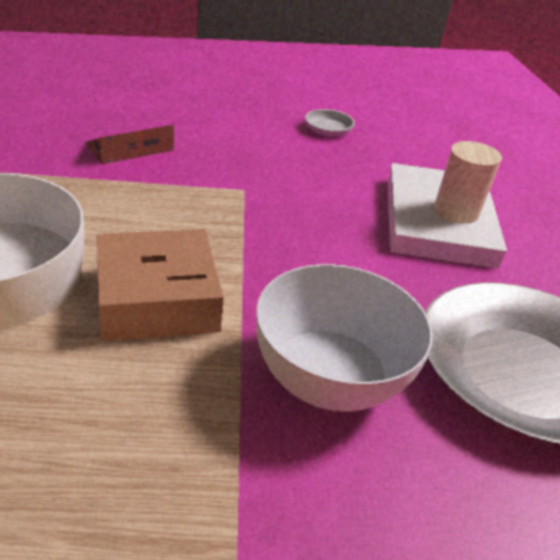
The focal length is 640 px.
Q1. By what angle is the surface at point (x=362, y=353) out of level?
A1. about 1 deg

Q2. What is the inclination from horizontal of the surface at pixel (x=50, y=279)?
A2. about 86 deg

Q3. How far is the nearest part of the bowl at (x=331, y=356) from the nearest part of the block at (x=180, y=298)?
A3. about 29 mm

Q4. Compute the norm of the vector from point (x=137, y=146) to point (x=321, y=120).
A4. about 225 mm

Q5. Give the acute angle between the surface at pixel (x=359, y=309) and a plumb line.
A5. about 26 deg

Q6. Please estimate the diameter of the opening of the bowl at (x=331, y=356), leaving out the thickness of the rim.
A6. about 105 mm

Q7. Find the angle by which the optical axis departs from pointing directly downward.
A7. about 52 deg

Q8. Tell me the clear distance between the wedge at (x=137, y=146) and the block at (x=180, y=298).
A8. about 166 mm

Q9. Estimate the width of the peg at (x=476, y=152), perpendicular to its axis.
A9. about 40 mm

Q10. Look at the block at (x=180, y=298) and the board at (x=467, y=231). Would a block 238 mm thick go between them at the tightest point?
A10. no

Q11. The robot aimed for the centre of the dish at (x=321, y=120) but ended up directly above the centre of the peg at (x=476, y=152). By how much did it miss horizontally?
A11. about 206 mm

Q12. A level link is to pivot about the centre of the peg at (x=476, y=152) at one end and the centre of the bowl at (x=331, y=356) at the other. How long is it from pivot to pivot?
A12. about 229 mm

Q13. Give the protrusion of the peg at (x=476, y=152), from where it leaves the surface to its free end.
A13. about 57 mm

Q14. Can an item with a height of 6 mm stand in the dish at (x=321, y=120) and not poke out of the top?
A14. yes

